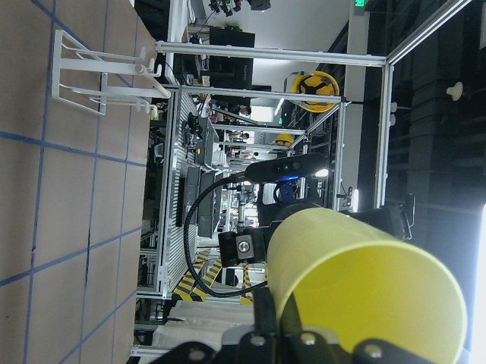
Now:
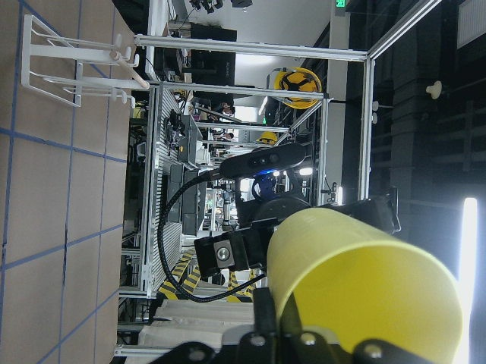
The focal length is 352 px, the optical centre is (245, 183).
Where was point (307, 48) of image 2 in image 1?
[325, 54]
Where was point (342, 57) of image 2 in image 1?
[360, 62]
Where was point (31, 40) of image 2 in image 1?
[61, 54]
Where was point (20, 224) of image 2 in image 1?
[48, 230]
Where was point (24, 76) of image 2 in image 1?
[54, 89]
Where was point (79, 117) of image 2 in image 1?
[103, 125]
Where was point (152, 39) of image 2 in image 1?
[172, 45]
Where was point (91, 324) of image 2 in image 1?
[111, 324]
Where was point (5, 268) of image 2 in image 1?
[33, 271]
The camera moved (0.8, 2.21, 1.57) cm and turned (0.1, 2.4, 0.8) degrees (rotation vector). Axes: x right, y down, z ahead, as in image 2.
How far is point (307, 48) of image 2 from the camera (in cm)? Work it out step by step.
Same point in image 1: (325, 54)
Lens distortion: small
Corrected for the turn = (325, 54) rotated by (-0.1, -2.4, -0.8) degrees = (308, 55)
Disparity in y = 55 - 48 = 7 px, too small to triangulate
Depth ≈ 144.2 cm
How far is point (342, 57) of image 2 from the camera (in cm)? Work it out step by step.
Same point in image 1: (360, 62)
Lens distortion: small
Corrected for the turn = (360, 62) rotated by (-0.1, -2.4, -0.8) degrees = (342, 63)
Disparity in y = 63 - 57 = 6 px, too small to triangulate
Depth ≈ 141.6 cm
